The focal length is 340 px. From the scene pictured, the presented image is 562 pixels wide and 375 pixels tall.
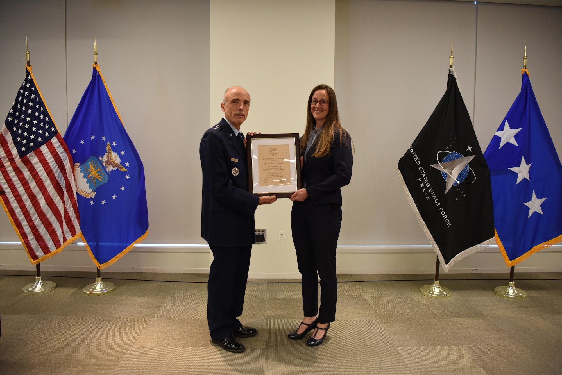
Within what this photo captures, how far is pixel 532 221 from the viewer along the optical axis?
9.93 ft

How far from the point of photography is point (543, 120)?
9.72ft

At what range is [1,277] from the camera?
3283 millimetres

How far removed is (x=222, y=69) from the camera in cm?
324

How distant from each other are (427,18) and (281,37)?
1582mm

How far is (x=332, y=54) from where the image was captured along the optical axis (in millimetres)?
3264

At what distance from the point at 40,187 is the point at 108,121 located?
2.58 ft

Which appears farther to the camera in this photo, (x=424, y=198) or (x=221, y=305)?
(x=424, y=198)

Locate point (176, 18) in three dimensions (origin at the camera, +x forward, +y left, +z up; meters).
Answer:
(3.45, 1.07, 1.73)

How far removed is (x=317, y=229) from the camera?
6.88 feet

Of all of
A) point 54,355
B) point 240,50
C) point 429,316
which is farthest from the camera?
point 240,50

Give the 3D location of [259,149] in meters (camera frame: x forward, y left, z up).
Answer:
(2.13, 0.13, 0.24)

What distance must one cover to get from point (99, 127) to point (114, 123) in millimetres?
127

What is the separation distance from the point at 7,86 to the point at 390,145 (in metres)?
4.04

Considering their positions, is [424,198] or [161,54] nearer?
[424,198]

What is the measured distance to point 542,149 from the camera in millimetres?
2990

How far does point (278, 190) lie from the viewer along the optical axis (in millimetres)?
2117

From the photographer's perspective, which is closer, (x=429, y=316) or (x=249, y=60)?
(x=429, y=316)

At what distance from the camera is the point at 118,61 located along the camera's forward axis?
3.47 meters

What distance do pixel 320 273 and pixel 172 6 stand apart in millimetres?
3021

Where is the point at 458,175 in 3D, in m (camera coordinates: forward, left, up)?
(2.90, -1.52, 0.10)

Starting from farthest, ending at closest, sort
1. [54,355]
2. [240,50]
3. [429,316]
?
[240,50]
[429,316]
[54,355]

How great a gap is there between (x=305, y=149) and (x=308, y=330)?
1.23 m
